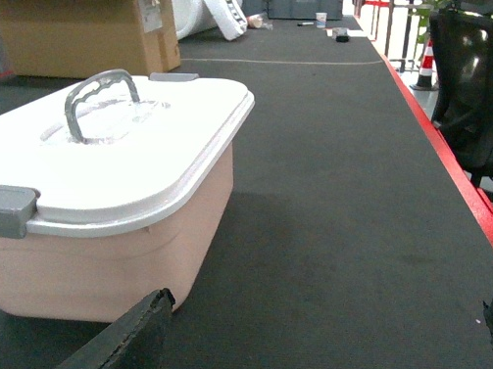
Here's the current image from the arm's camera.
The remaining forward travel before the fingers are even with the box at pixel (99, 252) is 16.5 cm.
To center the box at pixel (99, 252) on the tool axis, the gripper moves 15.7 cm left and 10.6 cm down.
